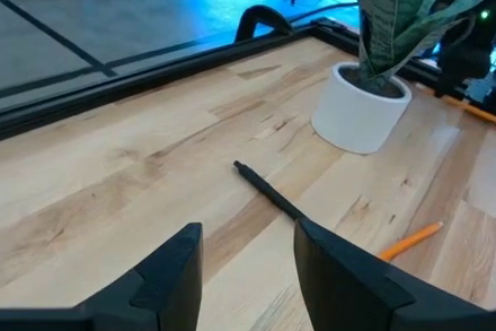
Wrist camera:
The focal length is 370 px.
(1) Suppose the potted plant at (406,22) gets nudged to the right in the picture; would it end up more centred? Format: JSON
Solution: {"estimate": "no"}
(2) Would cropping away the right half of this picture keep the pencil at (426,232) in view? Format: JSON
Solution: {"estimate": "no"}
